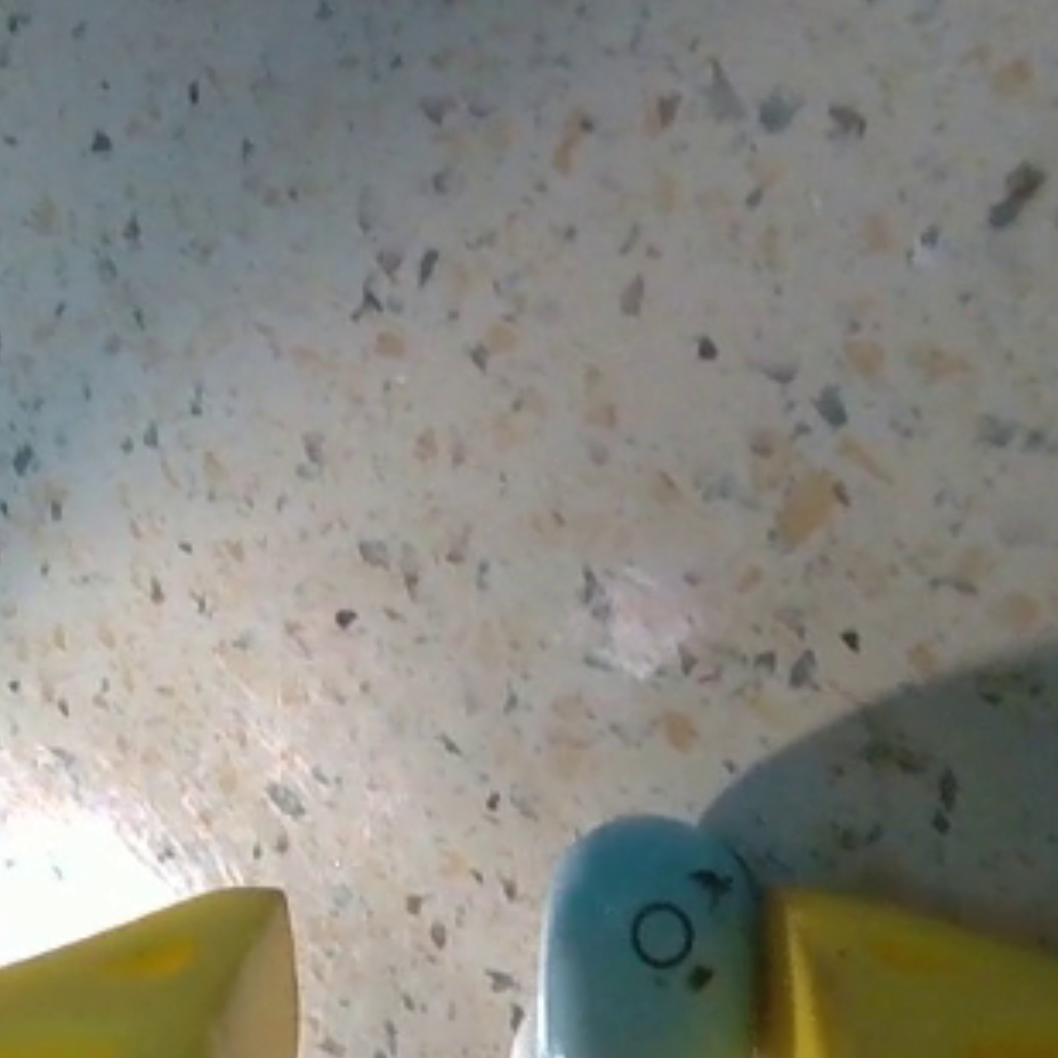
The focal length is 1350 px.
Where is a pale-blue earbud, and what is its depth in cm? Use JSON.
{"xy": [638, 977], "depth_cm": 8.8}
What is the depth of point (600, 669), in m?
0.104
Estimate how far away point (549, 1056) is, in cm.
9.0
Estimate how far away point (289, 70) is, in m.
0.116
